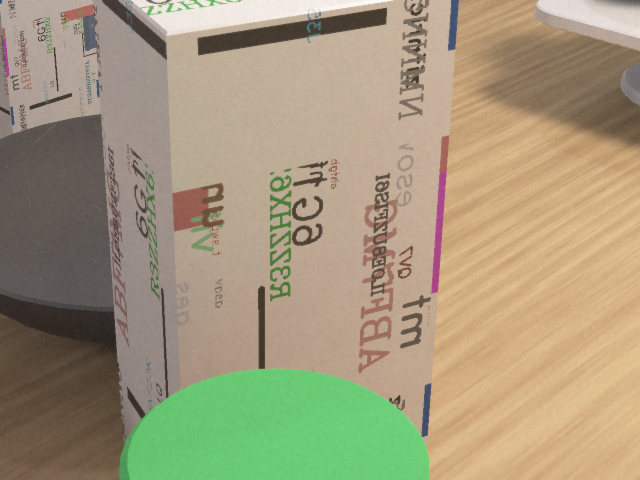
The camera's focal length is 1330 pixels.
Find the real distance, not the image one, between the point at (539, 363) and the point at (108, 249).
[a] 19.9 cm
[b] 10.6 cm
[a] 19.9 cm

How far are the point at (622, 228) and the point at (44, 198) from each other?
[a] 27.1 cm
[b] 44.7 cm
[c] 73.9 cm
[a] 27.1 cm

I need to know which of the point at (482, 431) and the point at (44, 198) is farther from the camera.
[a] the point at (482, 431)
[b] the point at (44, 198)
[b] the point at (44, 198)

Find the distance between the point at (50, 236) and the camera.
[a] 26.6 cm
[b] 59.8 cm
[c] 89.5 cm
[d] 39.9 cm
[b] 59.8 cm

